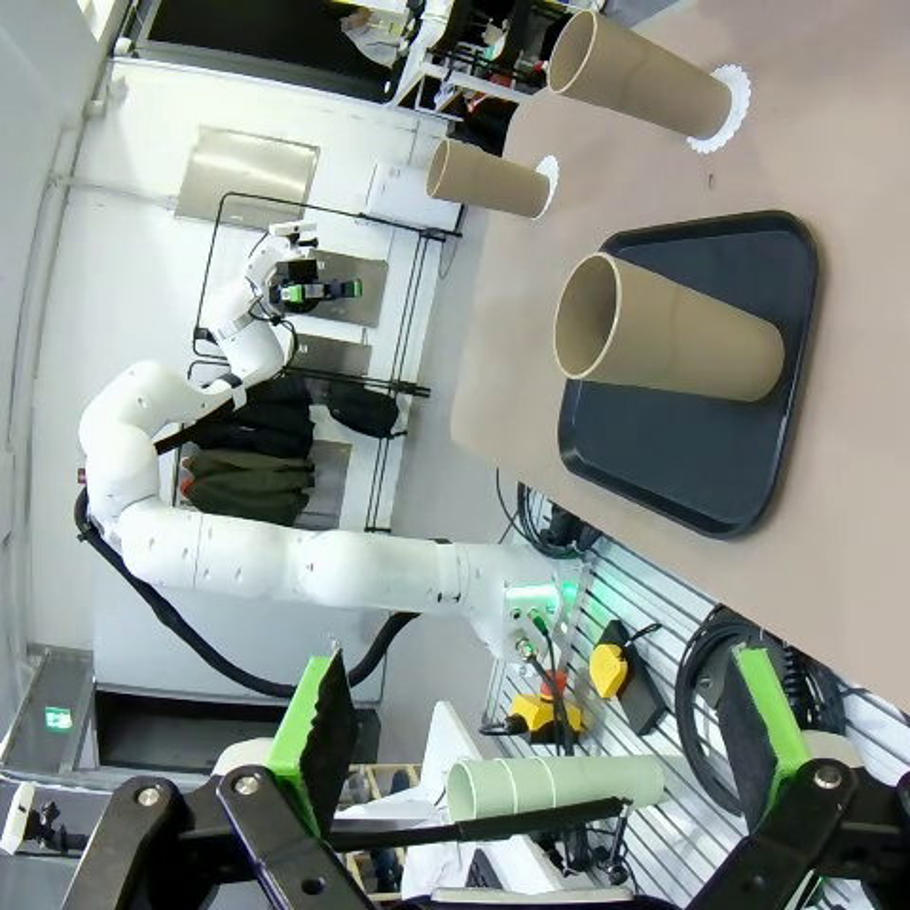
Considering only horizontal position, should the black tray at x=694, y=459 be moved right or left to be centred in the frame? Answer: Left.
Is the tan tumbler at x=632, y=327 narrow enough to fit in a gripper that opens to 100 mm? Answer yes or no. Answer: Yes.
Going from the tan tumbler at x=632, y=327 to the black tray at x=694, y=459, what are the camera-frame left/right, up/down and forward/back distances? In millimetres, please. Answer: 80 mm right / 79 mm down / 158 mm forward.
